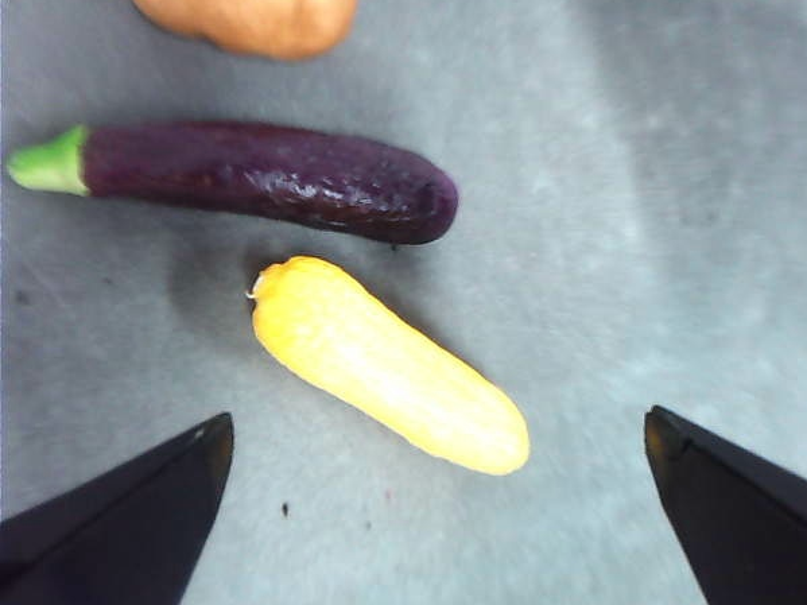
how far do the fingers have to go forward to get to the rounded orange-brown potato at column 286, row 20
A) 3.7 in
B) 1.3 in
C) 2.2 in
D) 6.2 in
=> D
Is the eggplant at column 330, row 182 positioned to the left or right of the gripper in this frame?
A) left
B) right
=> A
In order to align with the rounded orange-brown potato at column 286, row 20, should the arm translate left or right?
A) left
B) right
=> A
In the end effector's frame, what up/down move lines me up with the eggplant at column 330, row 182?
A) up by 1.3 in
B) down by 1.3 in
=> A
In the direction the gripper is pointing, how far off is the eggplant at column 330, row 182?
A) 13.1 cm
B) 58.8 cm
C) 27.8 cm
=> A
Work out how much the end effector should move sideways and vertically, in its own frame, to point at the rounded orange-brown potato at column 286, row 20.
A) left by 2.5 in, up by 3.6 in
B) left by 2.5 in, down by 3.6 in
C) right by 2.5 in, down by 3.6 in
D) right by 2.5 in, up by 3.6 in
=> A
